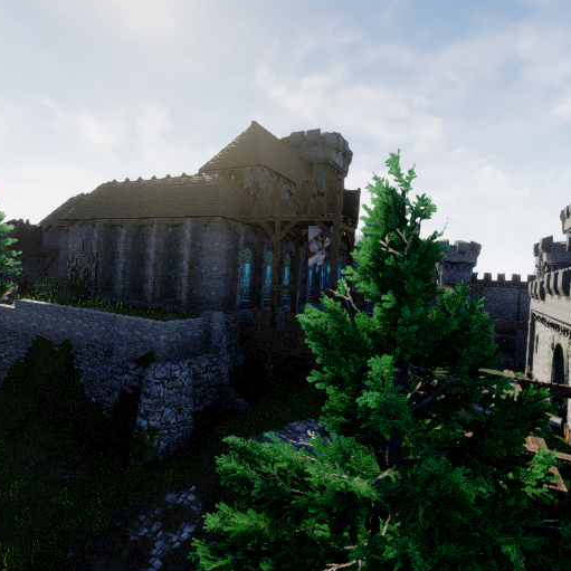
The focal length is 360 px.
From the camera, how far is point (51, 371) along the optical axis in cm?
2099

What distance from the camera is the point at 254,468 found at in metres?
4.35

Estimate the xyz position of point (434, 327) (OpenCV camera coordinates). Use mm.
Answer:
(1560, 438, 3752)

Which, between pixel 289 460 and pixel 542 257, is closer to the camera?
pixel 289 460

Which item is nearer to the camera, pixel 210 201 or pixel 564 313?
pixel 210 201

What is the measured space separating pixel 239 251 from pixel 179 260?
387 centimetres

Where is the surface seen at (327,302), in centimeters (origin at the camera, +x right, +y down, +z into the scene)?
(52, 20, 441)

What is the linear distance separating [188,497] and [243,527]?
11.5m

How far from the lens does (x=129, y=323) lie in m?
18.6

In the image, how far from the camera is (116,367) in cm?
1883

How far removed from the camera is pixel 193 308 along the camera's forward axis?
893 inches

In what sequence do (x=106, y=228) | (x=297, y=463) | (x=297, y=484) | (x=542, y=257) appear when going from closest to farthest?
(x=297, y=463)
(x=297, y=484)
(x=106, y=228)
(x=542, y=257)

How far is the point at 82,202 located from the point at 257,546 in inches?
1213

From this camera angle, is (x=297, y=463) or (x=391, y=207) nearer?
(x=297, y=463)

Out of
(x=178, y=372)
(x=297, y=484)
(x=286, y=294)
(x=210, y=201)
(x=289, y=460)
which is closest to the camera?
(x=289, y=460)

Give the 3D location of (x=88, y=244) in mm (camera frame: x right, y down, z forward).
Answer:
(-15114, -3238, 27585)

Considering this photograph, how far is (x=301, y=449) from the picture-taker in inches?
135

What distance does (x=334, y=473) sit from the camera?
3.17m

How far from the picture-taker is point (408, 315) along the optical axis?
11.9ft

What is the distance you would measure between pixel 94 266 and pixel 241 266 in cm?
1163

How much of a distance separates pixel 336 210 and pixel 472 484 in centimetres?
1829

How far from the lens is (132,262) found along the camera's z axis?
2502cm

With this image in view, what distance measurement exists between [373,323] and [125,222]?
24.4 m
